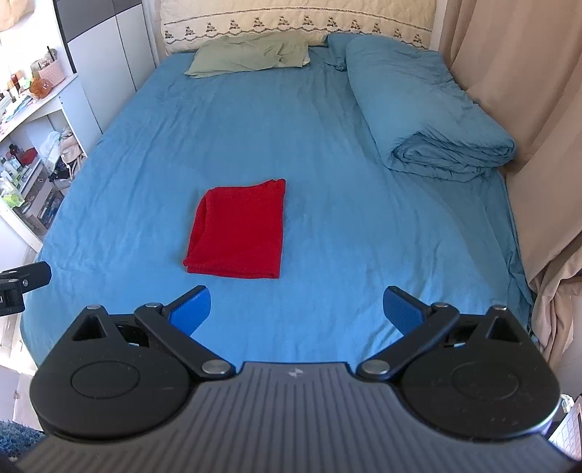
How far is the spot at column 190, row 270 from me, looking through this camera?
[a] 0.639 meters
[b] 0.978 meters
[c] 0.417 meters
[a] 0.639 meters
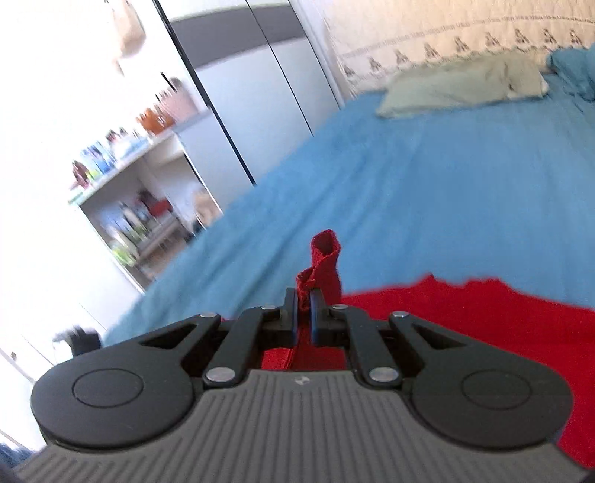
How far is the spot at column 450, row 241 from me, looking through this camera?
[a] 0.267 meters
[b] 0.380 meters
[b] 0.380 meters
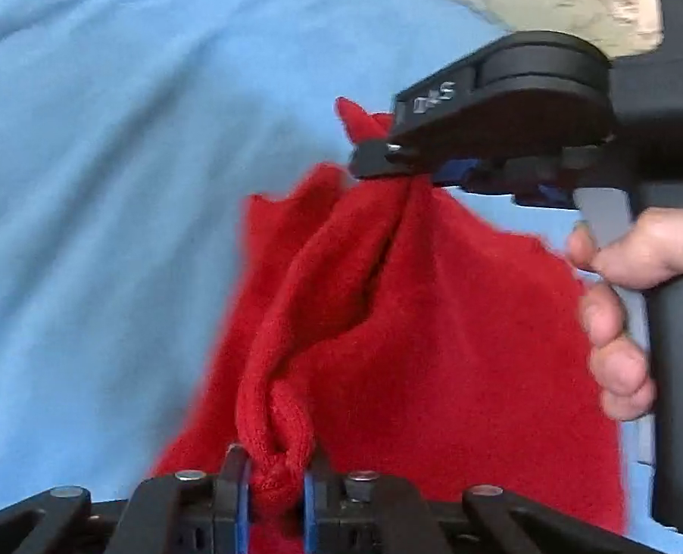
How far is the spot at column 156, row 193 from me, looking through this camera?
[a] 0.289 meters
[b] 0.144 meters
[a] 0.289 meters
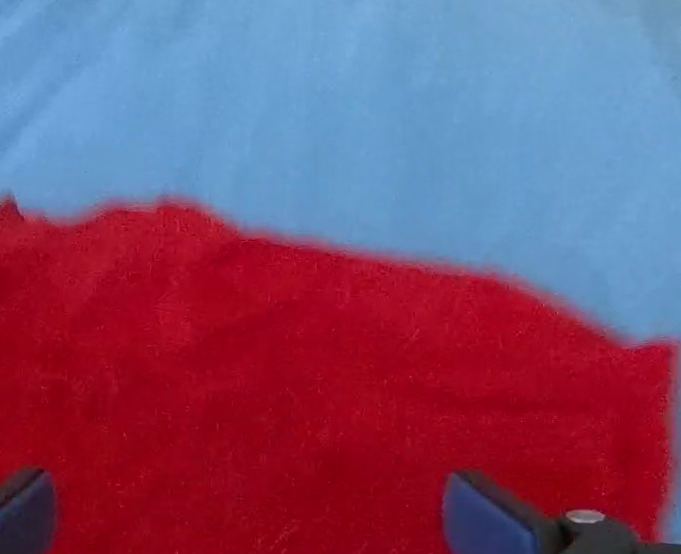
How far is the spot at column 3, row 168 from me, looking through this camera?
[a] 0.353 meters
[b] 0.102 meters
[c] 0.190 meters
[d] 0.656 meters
[a] 0.353 meters
